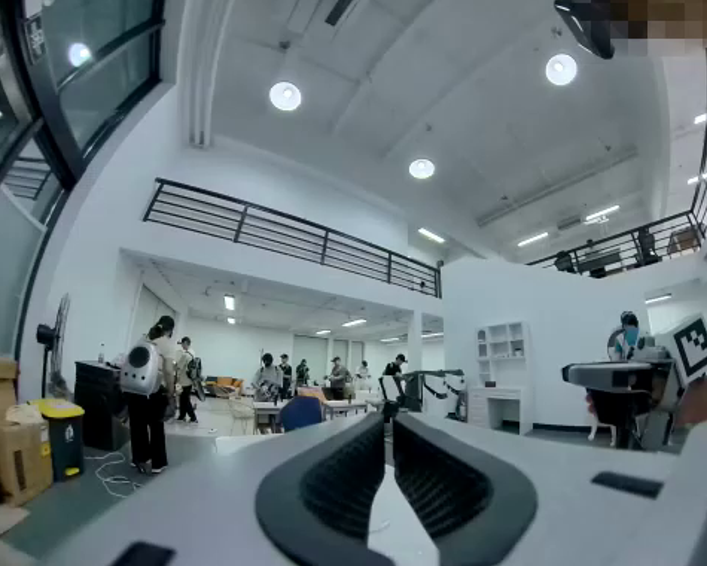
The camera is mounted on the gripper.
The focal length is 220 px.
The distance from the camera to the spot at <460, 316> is 14.9 ft.
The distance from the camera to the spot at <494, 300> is 12.9 ft.
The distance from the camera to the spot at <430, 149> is 15.9 ft.
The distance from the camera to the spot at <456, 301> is 15.7 ft.
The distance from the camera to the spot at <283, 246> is 12.9 ft.
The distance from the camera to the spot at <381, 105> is 13.3 ft.
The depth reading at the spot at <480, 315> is 13.6 ft.
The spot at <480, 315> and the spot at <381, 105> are 15.9 ft apart.
